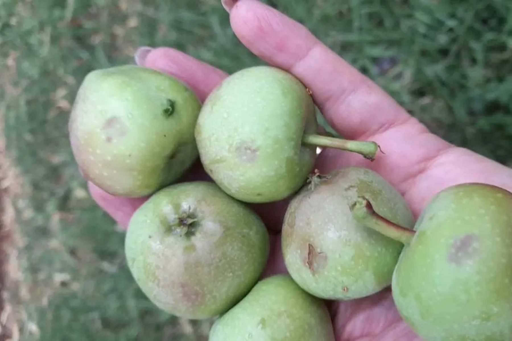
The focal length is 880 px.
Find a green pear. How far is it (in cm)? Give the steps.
Pixel: (262, 135)
Edges: (198, 119), (371, 158)
Size in the image = √((371 - 198)² + (158 - 119)²) = 177 px
Real size ≈ 6.1 cm
Distance from the camera = focal length · real size / size in the image = 880 · 6.1 / 177 = 30.3 cm
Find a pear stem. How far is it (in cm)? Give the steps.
Pixel: (343, 144)
Edges: (302, 137), (377, 150)
Size in the image = √((377 - 302)² + (150 - 137)²) = 76 px
Real size ≈ 2.6 cm
Distance from the camera = focal length · real size / size in the image = 880 · 2.6 / 76 = 30.1 cm
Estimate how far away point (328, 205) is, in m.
0.291
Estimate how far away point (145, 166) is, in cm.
31.0
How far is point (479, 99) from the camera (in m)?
0.401
